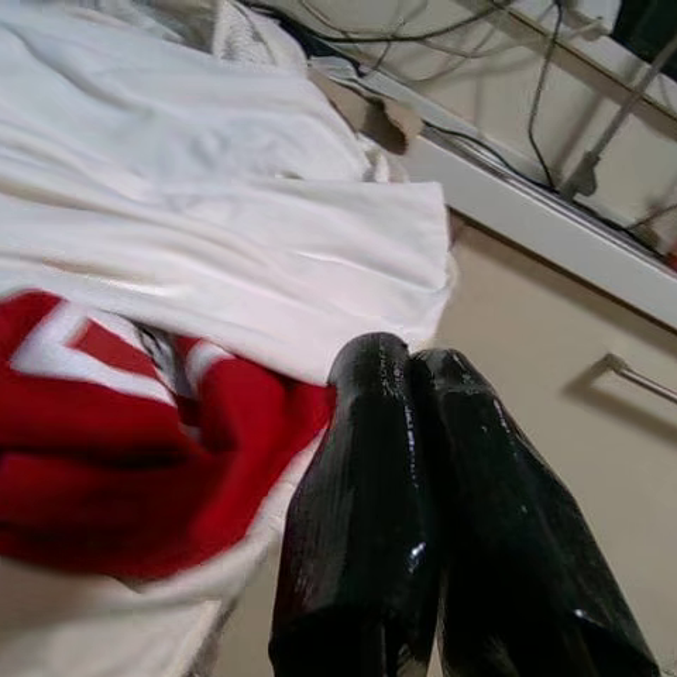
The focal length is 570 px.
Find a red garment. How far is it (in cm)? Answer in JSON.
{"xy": [62, 452], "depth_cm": 13.0}
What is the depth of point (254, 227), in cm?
25.9
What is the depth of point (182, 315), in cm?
17.1
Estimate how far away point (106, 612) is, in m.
0.166
